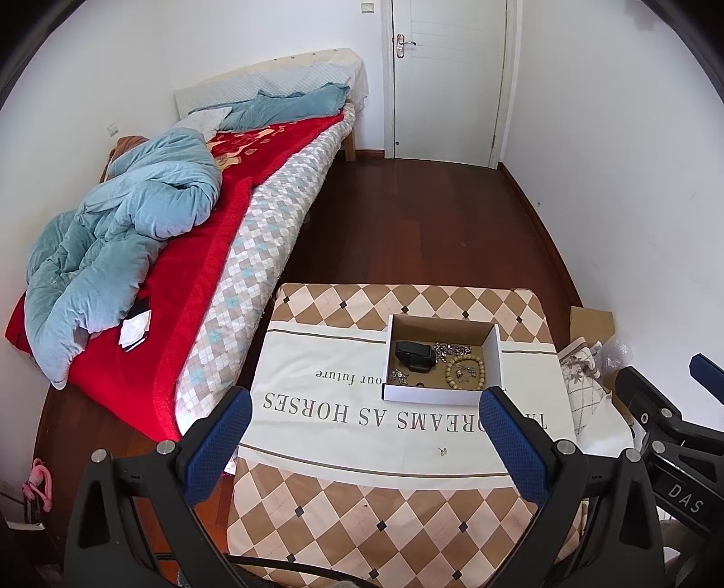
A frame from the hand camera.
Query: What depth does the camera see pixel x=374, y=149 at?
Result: ~1.99m.
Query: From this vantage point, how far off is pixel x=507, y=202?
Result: ~1.61m.
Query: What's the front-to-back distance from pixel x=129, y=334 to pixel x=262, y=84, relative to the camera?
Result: ~1.01m.
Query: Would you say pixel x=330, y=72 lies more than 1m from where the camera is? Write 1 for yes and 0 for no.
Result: 1
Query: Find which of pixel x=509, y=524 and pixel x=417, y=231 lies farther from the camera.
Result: Pixel x=417, y=231.
